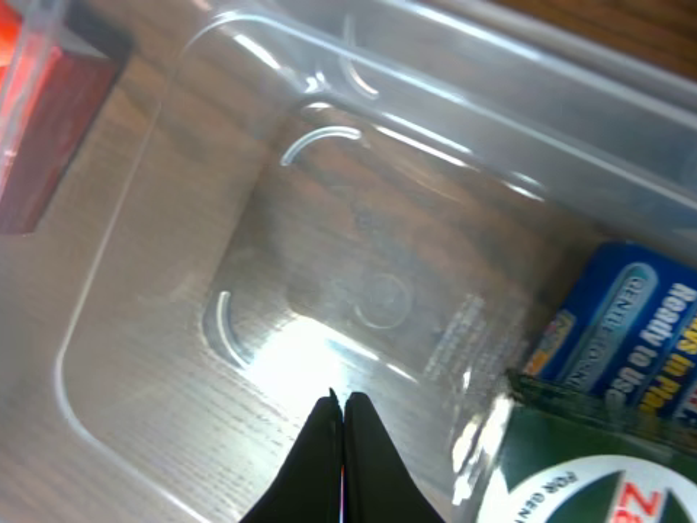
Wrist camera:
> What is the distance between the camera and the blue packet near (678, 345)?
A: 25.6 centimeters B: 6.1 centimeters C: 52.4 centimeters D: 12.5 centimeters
D
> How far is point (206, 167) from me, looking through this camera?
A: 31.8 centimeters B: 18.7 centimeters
B
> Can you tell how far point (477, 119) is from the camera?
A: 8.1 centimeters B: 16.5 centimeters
B
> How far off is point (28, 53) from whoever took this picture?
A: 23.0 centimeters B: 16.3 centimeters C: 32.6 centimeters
B
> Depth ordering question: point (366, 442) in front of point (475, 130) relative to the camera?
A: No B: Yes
B
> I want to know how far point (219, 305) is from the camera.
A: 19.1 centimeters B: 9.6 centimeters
A
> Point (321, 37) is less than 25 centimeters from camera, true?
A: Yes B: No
A
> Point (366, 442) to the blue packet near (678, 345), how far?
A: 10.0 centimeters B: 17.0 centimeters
A
